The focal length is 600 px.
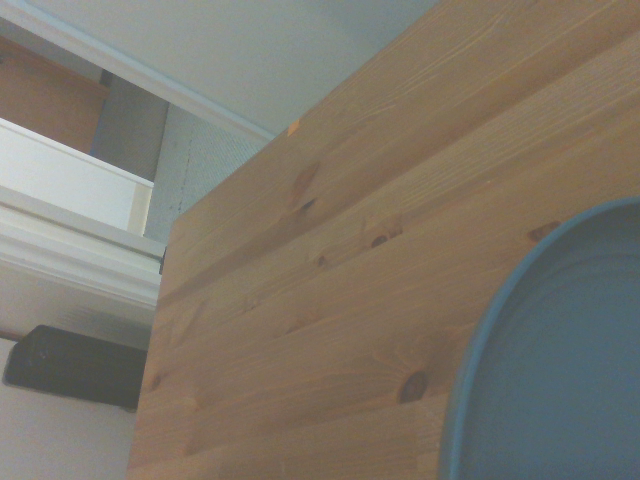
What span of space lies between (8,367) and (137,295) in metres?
0.513

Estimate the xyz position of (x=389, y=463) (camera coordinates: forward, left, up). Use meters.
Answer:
(0.423, -0.048, -0.155)

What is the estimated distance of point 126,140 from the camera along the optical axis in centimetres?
442.8

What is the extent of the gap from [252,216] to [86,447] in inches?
71.75

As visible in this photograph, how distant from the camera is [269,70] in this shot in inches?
41.54

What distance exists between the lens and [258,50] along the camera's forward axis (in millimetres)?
1020

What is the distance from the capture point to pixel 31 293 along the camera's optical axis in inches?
76.38

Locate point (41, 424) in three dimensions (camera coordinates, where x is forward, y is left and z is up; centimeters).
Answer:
(212.2, 96.6, -64.3)

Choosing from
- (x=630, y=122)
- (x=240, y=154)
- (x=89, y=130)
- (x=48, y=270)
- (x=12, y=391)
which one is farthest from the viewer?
(x=89, y=130)

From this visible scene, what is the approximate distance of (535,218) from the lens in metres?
0.393

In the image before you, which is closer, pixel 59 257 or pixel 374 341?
pixel 374 341

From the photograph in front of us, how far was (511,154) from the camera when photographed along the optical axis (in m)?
0.428

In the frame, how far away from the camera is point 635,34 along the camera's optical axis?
379mm

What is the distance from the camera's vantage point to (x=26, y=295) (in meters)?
1.953

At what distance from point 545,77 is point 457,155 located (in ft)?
0.271

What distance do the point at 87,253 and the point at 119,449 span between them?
0.803 metres

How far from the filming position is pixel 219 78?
107.4 cm

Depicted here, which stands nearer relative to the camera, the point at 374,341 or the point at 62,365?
the point at 374,341

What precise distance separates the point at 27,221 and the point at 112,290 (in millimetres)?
360

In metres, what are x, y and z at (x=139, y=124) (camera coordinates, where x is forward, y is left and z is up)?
(4.294, 1.271, 0.812)

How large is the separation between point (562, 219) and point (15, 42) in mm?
5351

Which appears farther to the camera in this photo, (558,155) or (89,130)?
(89,130)

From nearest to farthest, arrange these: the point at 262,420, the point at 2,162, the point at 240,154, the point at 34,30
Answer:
the point at 262,420 < the point at 34,30 < the point at 240,154 < the point at 2,162
